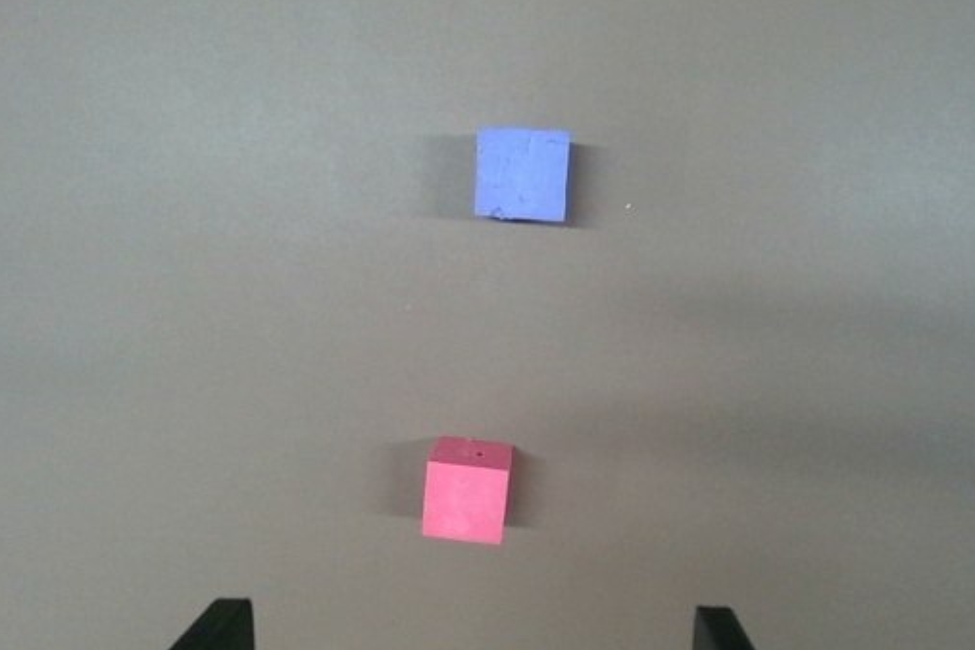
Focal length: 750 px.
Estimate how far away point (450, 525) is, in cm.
55.4
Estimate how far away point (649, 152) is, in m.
0.550
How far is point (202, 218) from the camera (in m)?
0.568
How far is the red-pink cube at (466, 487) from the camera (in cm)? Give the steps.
True size: about 7.8 cm
Edges: (460, 540), (472, 439)
Size in the image = sqrt((472 - 460)^2 + (540 - 439)^2) = 102 px
Depth = focal length * true size / size in the image = 750 * 7.8 / 102 = 57.4 cm
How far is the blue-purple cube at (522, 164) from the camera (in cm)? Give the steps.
True size: about 5.9 cm
Edges: (519, 220), (524, 130)
Size in the image = sqrt((524 - 519)^2 + (220 - 130)^2) = 90 px
Depth = focal length * true size / size in the image = 750 * 5.9 / 90 = 49.2 cm
